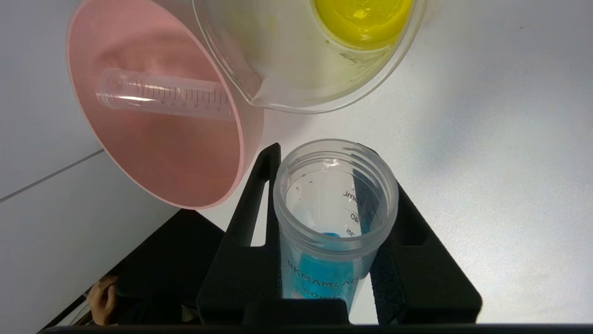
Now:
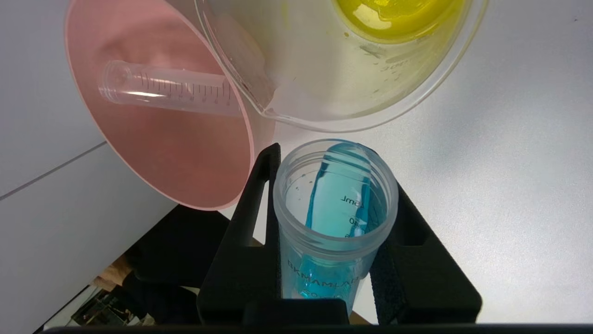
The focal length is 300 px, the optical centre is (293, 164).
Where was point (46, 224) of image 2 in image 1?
[33, 234]
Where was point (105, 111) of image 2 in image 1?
[101, 115]
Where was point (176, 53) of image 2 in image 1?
[171, 62]
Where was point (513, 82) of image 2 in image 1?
[476, 83]
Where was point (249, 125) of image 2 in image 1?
[238, 121]
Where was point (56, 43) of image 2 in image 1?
[55, 54]
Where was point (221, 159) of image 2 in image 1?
[211, 163]
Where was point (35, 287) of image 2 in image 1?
[17, 303]
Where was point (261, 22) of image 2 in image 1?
[250, 33]
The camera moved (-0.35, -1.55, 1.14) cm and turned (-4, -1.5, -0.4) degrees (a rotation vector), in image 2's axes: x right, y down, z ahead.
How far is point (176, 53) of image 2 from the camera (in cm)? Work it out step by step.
Same point in image 1: (171, 62)
Lens distortion: small
With the camera's turn undone = (171, 62) rotated by (4, 1.5, 0.4) degrees = (178, 38)
Parallax in y = 38 - 53 = -15 px
Pixels from centre = 38 - 164 = -126 px
Depth = (focal length * move down - pixels from centre * move ahead) / parallax = (300 * (-1.55) - (-126) * 1.14) / (-15) = (-465 - (-143.64)) / (-15) = -321.36 / (-15) = 21.4 cm
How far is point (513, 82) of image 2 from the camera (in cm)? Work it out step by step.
Same point in image 1: (476, 83)
Lens distortion: small
With the camera's turn undone = (476, 83) rotated by (4, 1.5, 0.4) degrees = (492, 60)
Parallax in y = 60 - 82 = -22 px
Pixels from centre = 60 - 164 = -104 px
Depth = (focal length * move down - pixels from centre * move ahead) / parallax = (300 * (-1.55) - (-104) * 1.14) / (-22) = (-465 - (-118.56)) / (-22) = -346.44 / (-22) = 15.7 cm
